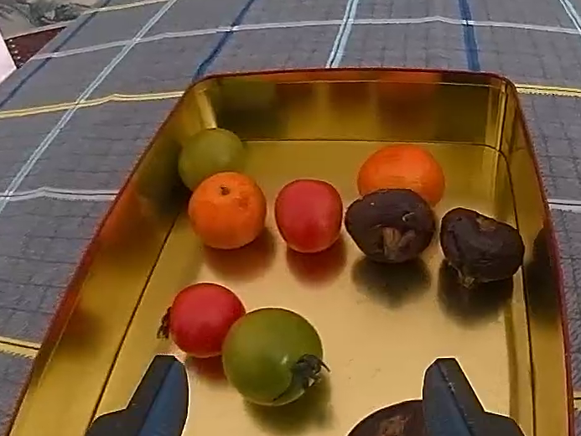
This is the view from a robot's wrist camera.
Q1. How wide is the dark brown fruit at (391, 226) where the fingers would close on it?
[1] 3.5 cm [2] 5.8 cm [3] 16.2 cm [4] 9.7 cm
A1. 1

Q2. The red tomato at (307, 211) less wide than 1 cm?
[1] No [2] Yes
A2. 1

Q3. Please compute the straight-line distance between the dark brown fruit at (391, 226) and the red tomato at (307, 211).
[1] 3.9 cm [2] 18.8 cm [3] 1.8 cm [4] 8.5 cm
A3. 1

